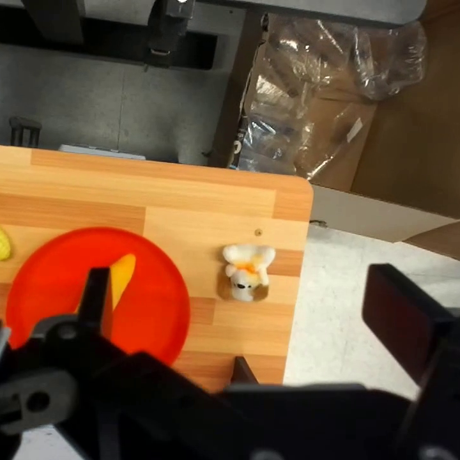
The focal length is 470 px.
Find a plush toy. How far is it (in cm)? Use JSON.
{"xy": [250, 271], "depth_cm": 44.8}
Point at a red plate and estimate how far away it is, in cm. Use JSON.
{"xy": [155, 306], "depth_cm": 47.9}
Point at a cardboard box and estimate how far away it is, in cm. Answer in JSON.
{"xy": [436, 102], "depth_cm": 84.3}
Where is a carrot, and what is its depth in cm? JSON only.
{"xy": [121, 278], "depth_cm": 45.0}
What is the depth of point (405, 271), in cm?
108.5
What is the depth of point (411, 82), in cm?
92.0
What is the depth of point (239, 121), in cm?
68.6
